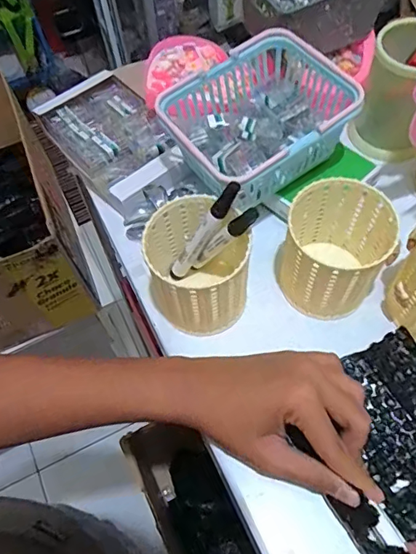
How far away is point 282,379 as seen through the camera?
36.0cm

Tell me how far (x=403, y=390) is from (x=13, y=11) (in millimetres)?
1947

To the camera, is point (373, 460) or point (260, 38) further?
point (260, 38)

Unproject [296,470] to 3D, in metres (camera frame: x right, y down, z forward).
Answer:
(0.063, 0.137, 0.358)

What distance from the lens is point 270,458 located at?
360 millimetres

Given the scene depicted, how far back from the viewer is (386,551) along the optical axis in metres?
0.339

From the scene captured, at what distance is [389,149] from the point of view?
1.715 feet

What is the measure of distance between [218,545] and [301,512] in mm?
137

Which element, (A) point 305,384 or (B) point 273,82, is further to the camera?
(B) point 273,82

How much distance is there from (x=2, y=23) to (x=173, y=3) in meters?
0.868

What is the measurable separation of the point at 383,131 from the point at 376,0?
0.147m

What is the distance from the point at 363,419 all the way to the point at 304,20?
1.311 ft

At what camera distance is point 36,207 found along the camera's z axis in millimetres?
877

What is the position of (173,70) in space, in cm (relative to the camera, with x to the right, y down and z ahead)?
(-4.0, -23.7, 55.3)

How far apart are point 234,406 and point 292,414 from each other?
4.2 centimetres

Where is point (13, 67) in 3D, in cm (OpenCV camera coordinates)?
(-81.4, -87.9, 201.0)

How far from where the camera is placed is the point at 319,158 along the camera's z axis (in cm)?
47.7

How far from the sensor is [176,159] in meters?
0.517

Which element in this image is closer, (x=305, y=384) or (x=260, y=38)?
(x=305, y=384)

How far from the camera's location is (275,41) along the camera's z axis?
464 mm

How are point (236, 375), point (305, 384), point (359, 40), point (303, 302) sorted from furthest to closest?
point (359, 40) > point (303, 302) > point (236, 375) > point (305, 384)

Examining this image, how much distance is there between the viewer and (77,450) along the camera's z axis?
4.696 feet

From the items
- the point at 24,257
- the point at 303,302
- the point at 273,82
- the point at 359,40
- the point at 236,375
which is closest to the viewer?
the point at 236,375
